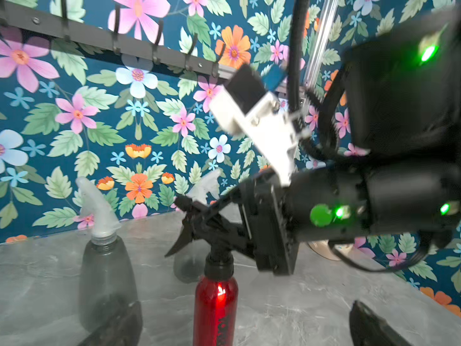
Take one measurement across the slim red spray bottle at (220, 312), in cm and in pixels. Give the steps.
Physical size ≈ 4.3 cm
Edge pixels: (194, 310), (235, 314)
Apparent size = √((235 − 194)² + (314 − 310)²) = 41 px
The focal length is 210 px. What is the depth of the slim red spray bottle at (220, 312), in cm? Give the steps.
Depth = focal length × physical size / apparent size = 210 × 4.3 / 41 = 22.0 cm
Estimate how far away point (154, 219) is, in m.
0.61
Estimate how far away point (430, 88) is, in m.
0.11
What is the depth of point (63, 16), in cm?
36.2
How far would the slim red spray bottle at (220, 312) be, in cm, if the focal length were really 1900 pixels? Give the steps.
Depth = focal length × physical size / apparent size = 1900 × 4.3 / 41 = 199.3 cm
